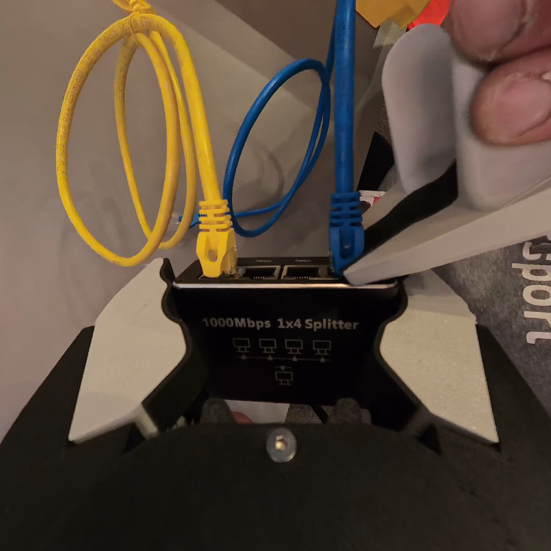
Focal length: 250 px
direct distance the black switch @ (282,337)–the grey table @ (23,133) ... 0.285 metres
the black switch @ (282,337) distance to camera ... 0.100 metres
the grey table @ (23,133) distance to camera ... 0.217 metres
